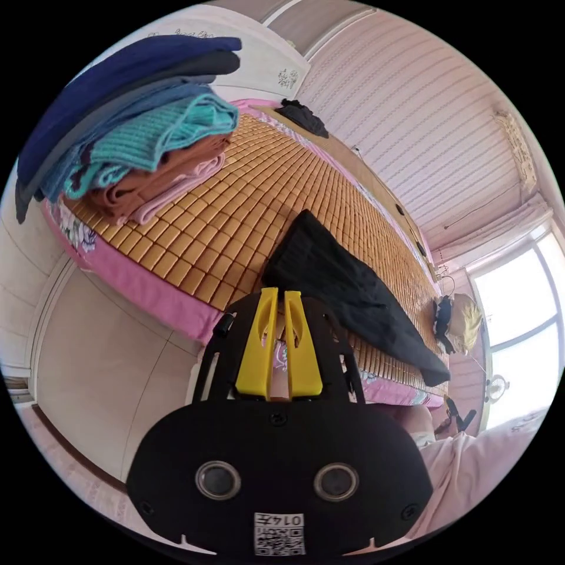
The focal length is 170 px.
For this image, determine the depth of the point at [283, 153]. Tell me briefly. 48.3 cm, roughly.
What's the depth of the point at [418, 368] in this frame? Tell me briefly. I'd say 47.3 cm.
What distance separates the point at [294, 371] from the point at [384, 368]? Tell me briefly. About 42.6 cm.
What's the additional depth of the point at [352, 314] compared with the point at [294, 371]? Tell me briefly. The point at [352, 314] is farther by 27.1 cm.
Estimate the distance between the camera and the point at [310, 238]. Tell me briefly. I'd say 34.6 cm.
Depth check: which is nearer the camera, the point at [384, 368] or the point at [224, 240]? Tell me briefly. the point at [224, 240]
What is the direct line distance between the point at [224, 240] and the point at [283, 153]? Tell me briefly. Approximately 47.6 cm.
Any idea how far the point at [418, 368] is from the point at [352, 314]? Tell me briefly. They're about 47.7 cm apart.
